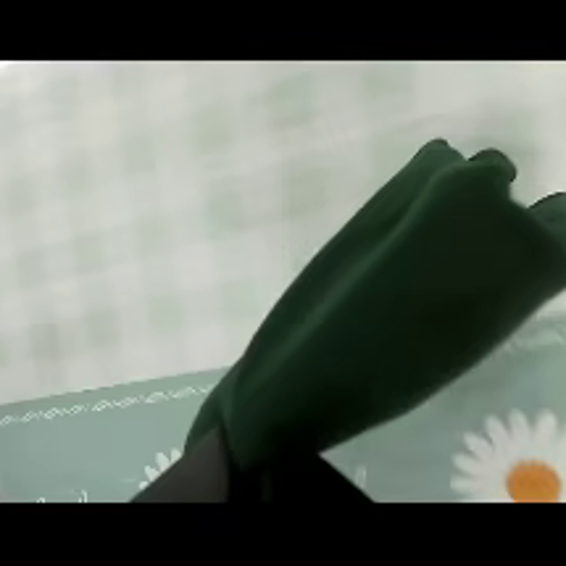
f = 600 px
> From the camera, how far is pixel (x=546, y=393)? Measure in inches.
roughly 19.0 inches
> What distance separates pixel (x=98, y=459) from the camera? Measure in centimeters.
roughly 63.9 centimeters
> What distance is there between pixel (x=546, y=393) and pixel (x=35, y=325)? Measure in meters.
roughly 0.515 meters
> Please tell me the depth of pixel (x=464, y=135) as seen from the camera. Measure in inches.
roughly 19.4 inches
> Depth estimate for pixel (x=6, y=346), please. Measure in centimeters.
roughly 67.7 centimeters
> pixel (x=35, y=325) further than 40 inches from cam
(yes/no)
no
